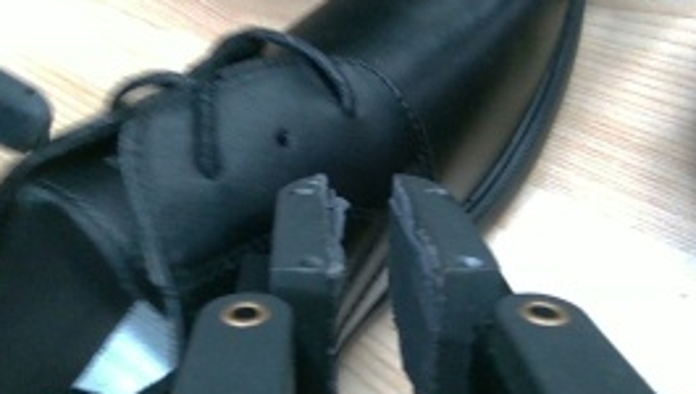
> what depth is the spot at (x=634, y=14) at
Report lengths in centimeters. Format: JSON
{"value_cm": 21.5}
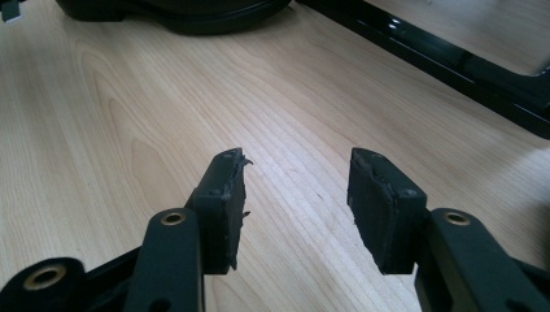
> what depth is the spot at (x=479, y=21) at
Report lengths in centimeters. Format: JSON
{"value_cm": 25.3}
